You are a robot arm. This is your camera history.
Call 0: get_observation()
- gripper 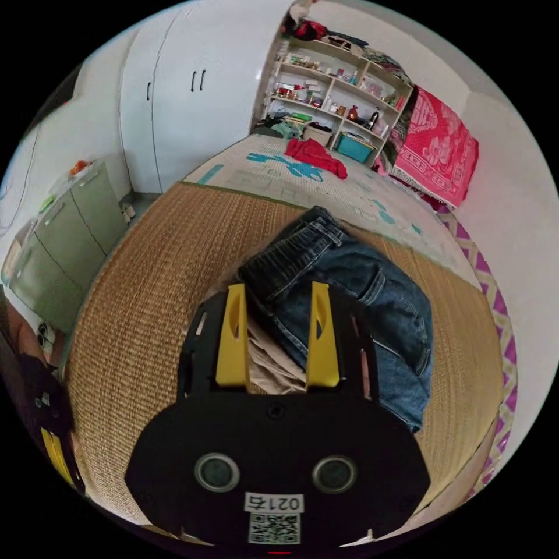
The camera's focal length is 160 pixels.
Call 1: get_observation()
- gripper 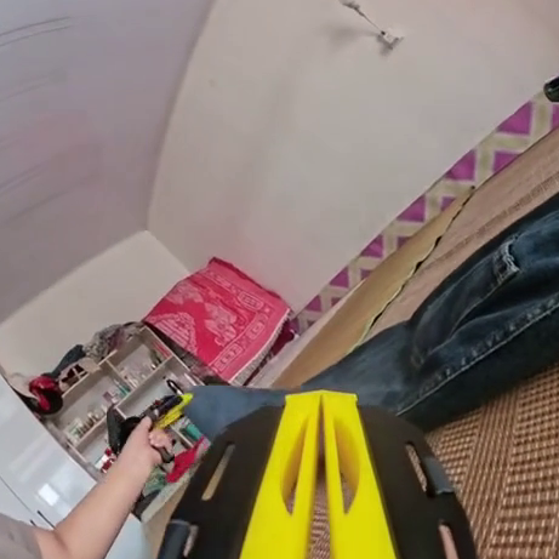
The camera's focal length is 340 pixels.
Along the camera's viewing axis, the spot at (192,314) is 4.14 m out.
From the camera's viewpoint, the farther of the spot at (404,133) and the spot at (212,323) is the spot at (212,323).
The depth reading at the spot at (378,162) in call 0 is 1.64 m.
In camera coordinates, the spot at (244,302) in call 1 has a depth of 4.31 m.
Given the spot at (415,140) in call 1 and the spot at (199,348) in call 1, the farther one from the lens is the spot at (199,348) in call 1.
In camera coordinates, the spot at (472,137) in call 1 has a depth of 2.27 m.
